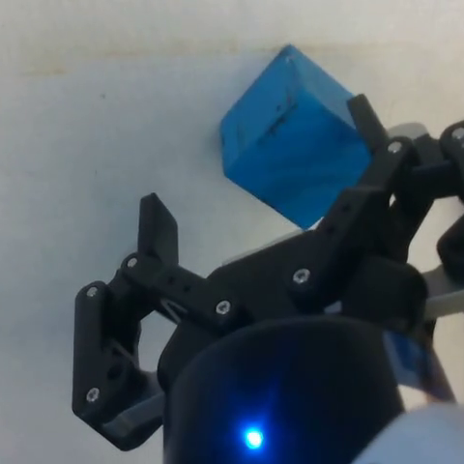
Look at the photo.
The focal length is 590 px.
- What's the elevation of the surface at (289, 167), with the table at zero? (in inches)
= 2.3
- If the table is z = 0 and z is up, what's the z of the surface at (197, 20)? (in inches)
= 0.0
